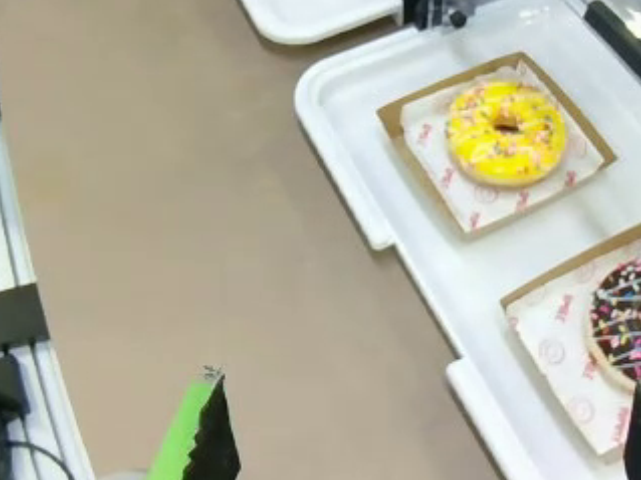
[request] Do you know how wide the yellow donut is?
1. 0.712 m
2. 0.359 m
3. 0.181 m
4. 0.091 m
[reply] 4. 0.091 m
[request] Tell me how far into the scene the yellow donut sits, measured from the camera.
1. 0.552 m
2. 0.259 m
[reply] 1. 0.552 m
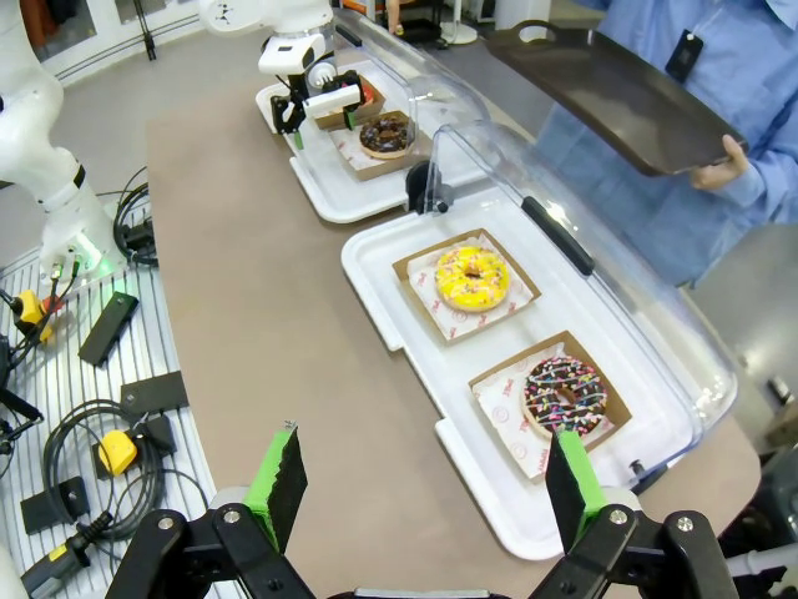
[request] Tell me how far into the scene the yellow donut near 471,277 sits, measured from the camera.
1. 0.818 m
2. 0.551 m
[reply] 2. 0.551 m
